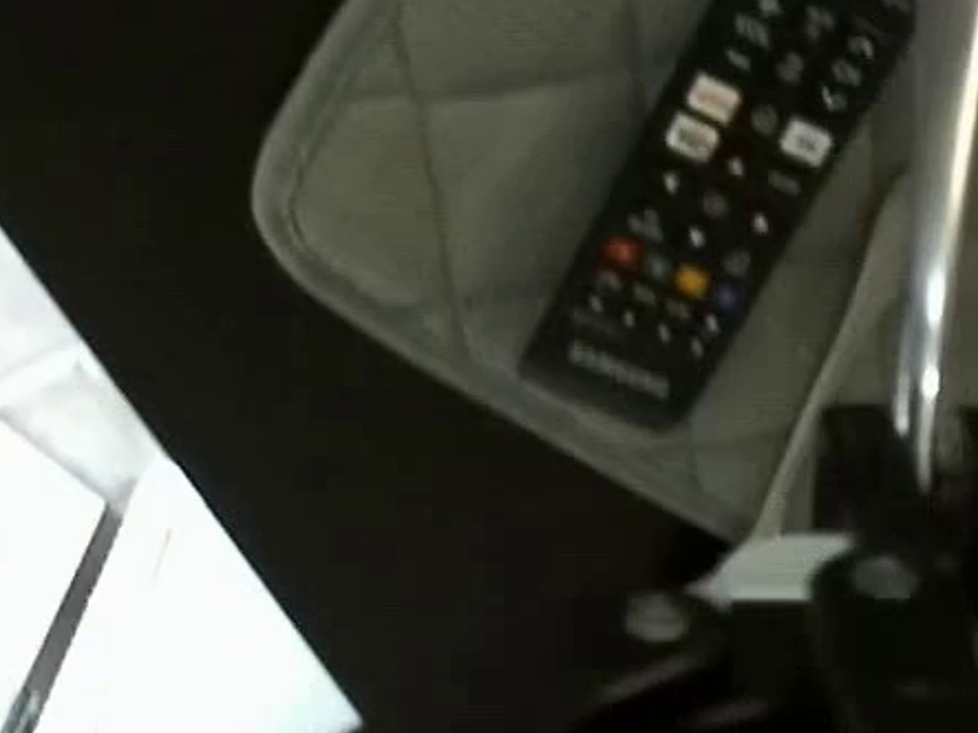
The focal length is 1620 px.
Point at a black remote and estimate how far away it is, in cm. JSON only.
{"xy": [791, 60], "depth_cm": 35.4}
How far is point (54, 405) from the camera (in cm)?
125.2
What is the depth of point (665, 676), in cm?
11.5
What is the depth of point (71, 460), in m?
1.272
